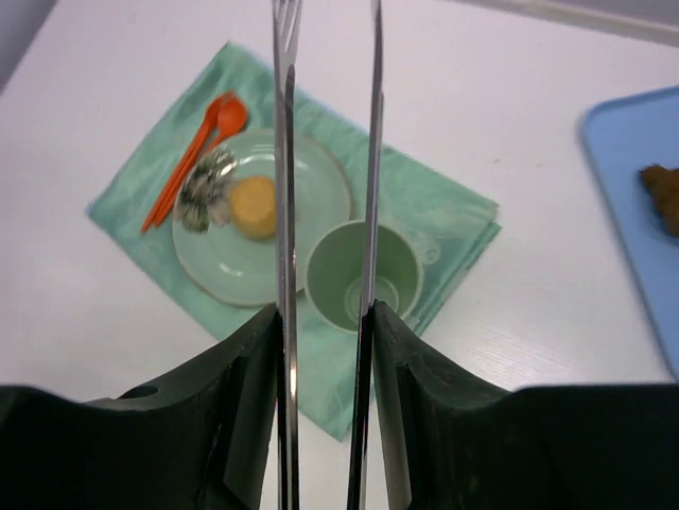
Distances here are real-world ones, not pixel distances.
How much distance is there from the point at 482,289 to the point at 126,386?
0.380 metres

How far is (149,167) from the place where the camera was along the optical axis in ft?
1.596

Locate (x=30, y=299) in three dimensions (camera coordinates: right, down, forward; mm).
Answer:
(-357, 47, 476)

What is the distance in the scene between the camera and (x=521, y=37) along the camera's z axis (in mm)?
486

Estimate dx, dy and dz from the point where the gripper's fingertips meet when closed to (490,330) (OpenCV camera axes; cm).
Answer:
(15.1, 5.2, 25.9)

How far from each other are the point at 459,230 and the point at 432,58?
8.55 inches

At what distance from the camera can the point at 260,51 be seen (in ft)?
1.718

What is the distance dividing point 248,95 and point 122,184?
18.1 centimetres

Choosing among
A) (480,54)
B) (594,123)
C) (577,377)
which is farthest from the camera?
(480,54)

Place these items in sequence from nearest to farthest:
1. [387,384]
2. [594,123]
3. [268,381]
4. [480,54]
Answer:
1. [387,384]
2. [268,381]
3. [594,123]
4. [480,54]

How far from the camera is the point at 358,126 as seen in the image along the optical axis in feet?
1.575

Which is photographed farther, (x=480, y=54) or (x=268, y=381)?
(x=480, y=54)

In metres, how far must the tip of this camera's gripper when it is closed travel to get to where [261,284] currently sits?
0.293

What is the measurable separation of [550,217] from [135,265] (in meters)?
0.452

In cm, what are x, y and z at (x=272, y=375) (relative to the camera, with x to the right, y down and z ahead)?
(-2.0, 3.4, 12.1)

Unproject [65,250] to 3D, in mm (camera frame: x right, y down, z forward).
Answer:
(-324, -9, 486)

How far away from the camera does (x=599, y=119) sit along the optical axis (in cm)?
44.6

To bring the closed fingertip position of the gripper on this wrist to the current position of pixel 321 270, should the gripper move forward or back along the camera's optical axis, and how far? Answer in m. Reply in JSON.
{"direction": "forward", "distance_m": 0.193}

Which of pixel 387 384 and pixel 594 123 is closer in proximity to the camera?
pixel 387 384

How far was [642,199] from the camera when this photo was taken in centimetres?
42.0

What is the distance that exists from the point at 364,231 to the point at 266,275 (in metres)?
0.137

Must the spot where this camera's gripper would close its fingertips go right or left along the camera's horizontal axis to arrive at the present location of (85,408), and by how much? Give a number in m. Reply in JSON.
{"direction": "left", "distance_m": 0.020}

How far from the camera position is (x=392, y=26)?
0.511m

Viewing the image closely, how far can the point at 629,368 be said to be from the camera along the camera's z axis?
0.385 metres

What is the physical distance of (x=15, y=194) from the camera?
51.5 cm

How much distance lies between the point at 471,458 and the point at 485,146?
45.9 cm

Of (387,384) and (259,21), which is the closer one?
(387,384)
